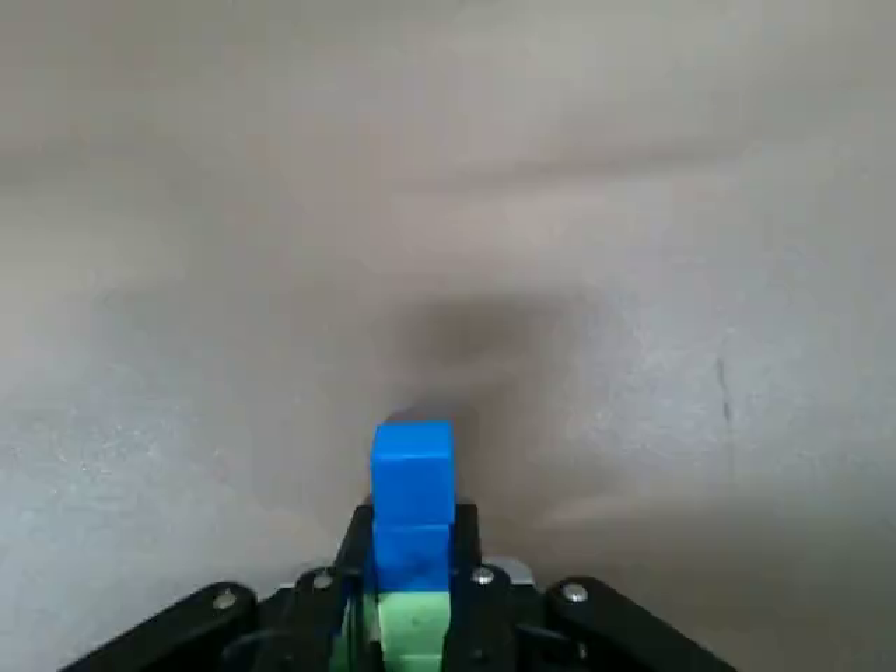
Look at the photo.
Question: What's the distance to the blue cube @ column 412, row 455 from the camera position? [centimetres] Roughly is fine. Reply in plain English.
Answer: The depth of the blue cube @ column 412, row 455 is 13 cm.

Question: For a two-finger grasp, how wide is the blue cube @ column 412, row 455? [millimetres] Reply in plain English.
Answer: The estimated width of the blue cube @ column 412, row 455 is 19 mm.

